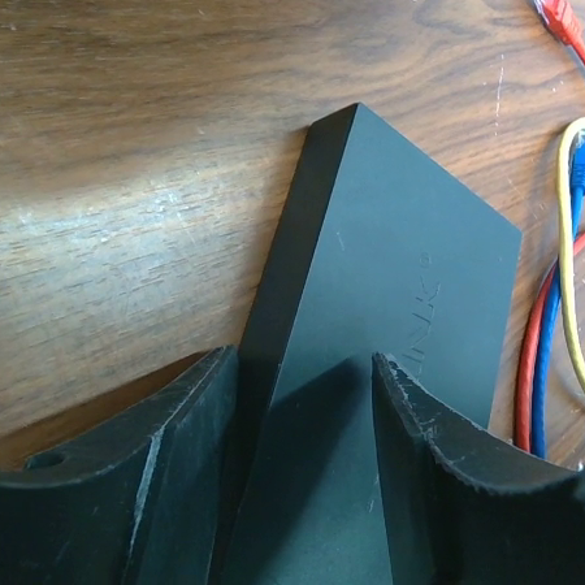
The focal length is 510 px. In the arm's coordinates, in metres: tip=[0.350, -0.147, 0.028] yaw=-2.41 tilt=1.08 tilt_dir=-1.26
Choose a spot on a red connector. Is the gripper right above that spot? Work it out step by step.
Red connector: pixel (553, 7)
Where the gripper would land: (304, 360)
Offset right in the picture ~ 0.178 m
Offset up in the picture ~ 0.191 m
Picture right, in the arm's axes = (cos(yaw), sin(yaw)) = (cos(-2.41), sin(-2.41)) = (-0.744, -0.668)
Picture up, in the arm's axes = (-sin(yaw), cos(yaw)) = (0.668, -0.744)
Move = offset right * picture right + offset up * picture up = 0.178 * (-0.744, -0.668) + 0.191 * (0.668, -0.744) = (-0.005, -0.261) m
Goal = tip + move = (0.350, -0.147) + (-0.005, -0.261) = (0.345, -0.408) m
Distance to move = sqrt((-0.005)**2 + (-0.261)**2) = 0.261 m
Lined up (within 0.02 m)? 0.261 >= 0.02, so no
